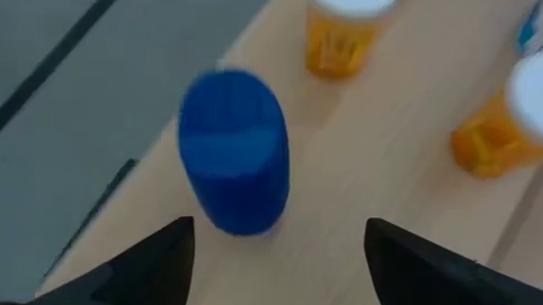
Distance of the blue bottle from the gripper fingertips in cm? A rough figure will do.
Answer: About 3cm
